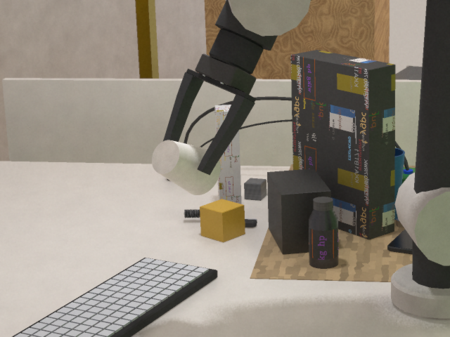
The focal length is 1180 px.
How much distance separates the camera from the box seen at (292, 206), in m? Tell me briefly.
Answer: About 1.82 m.
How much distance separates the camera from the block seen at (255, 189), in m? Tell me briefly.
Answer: About 2.10 m.
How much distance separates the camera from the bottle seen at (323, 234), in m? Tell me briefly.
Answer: About 1.76 m.
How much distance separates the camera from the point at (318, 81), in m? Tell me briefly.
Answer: About 1.91 m.
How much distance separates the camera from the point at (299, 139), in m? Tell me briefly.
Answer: About 1.98 m.
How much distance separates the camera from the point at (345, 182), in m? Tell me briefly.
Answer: About 1.90 m.
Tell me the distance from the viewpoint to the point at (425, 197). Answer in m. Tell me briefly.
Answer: Roughly 1.55 m from the viewpoint.
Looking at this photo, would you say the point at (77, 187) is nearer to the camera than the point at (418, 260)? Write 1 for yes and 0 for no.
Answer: 0
